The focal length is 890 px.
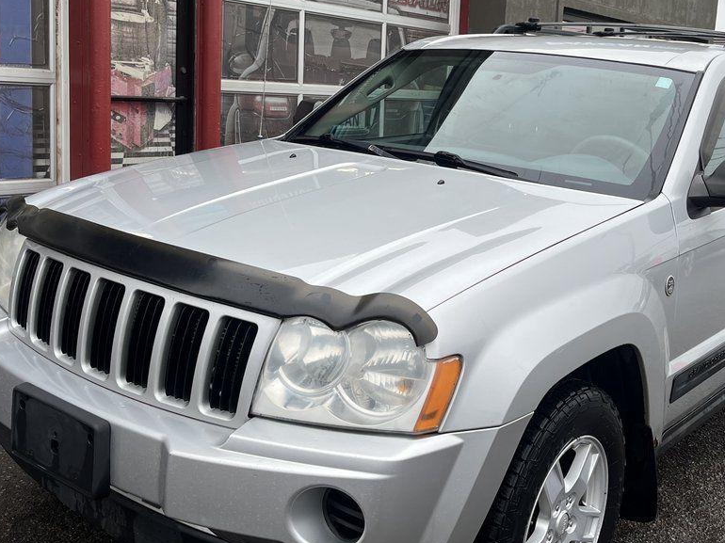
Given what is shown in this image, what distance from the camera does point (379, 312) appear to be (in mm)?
1919

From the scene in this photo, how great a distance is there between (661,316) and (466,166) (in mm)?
811

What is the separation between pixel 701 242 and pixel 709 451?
141 cm

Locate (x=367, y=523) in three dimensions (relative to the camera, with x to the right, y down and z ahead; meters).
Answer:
(0.01, 0.51, 1.85)

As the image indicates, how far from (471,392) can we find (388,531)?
1.09 feet

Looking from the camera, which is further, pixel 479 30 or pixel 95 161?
pixel 479 30

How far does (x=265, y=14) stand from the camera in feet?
22.8

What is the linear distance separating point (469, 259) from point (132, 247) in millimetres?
835

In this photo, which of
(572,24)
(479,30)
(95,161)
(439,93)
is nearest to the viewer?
(439,93)

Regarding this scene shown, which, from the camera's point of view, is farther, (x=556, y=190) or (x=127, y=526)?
(x=556, y=190)

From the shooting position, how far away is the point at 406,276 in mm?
2033

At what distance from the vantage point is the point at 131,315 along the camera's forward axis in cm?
218

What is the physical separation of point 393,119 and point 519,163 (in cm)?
67

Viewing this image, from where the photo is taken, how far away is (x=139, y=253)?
222 centimetres

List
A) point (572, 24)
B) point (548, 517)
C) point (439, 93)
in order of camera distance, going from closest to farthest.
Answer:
point (548, 517)
point (439, 93)
point (572, 24)

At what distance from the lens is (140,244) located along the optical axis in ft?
7.38

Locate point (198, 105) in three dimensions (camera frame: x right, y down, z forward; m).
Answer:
(-1.14, -1.16, 6.27)

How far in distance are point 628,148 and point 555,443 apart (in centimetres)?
119

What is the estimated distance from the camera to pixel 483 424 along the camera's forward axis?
76.2 inches

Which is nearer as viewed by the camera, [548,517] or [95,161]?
[548,517]

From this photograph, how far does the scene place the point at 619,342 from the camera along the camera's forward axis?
2345 millimetres

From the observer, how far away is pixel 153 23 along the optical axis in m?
5.99

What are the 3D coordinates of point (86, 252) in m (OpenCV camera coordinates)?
(-0.70, -0.05, 2.32)
